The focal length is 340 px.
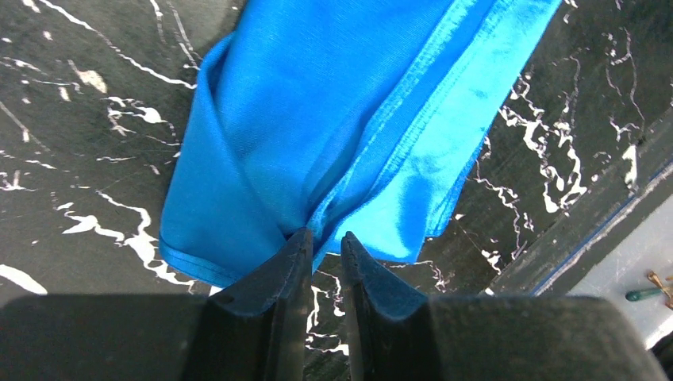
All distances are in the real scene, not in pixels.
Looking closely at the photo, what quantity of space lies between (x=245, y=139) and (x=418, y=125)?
0.086m

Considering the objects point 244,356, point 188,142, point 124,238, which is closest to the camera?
point 244,356

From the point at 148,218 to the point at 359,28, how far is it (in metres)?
0.126

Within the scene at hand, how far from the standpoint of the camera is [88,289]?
0.528 feet

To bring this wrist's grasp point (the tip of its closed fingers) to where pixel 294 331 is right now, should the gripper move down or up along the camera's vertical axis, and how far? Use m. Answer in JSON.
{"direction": "down", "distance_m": 0.021}

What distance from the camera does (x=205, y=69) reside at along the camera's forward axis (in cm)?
12.8

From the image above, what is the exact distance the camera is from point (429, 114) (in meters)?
0.172

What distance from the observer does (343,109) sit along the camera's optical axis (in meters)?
0.156

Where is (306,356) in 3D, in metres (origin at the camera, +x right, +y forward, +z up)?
(-0.017, 0.248, -0.118)

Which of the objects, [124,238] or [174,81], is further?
[124,238]

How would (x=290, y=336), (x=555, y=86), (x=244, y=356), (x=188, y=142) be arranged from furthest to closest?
(x=555, y=86)
(x=188, y=142)
(x=290, y=336)
(x=244, y=356)

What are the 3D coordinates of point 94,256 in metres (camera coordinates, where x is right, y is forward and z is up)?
(-0.108, 0.155, -0.029)

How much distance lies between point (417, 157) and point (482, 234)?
11.8 centimetres

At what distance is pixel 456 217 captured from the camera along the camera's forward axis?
239 mm

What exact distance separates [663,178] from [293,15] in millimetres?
398

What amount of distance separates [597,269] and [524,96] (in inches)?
10.85

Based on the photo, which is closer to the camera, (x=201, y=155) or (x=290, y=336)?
(x=290, y=336)

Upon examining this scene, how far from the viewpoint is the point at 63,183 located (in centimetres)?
13.6

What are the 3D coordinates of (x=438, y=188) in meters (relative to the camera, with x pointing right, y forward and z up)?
(0.061, 0.194, 0.003)

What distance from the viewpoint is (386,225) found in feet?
0.627

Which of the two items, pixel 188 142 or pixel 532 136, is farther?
pixel 532 136

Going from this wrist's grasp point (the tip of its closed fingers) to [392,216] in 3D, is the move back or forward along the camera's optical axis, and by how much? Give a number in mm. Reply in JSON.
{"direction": "forward", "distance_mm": 41}

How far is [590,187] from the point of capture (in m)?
0.290

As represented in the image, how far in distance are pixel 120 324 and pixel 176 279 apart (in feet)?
0.524

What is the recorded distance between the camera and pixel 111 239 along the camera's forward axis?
15.4 cm

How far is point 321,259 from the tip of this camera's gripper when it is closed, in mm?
42

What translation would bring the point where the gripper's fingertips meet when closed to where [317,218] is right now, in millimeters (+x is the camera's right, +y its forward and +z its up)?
(-4, 17, 6)
